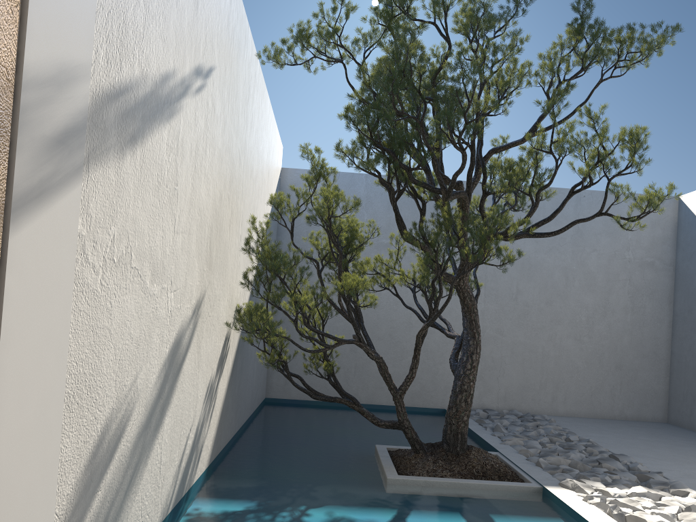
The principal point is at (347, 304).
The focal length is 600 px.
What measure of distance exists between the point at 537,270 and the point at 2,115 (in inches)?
265

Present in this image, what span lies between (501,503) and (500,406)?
3753 mm

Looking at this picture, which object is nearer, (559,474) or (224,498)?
(224,498)

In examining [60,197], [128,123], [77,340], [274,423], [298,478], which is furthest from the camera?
[274,423]

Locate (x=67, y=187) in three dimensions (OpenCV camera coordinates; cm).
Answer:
(-73, -30, 156)

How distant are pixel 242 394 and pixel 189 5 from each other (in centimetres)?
325

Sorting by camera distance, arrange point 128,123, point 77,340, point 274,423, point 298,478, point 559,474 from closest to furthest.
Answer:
1. point 77,340
2. point 128,123
3. point 298,478
4. point 559,474
5. point 274,423

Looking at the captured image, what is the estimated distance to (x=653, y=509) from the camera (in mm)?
3419

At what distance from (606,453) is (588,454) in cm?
16

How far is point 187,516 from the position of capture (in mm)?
2986

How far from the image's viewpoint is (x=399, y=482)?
3.84 metres

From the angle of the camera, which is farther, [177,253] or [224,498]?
[224,498]

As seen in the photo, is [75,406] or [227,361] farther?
[227,361]

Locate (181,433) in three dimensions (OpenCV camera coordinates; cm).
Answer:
(-84, 65, 303)

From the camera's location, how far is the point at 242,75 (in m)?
4.08

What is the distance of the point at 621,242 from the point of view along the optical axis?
7.30m

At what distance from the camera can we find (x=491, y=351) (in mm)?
7218

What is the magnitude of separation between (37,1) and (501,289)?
6.44 m

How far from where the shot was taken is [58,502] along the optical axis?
1.64 metres

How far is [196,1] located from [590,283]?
233 inches

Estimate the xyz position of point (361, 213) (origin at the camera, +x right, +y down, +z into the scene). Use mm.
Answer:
(159, -1099, 7216)

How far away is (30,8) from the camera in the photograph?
52.1 inches

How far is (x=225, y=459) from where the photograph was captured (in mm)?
4194
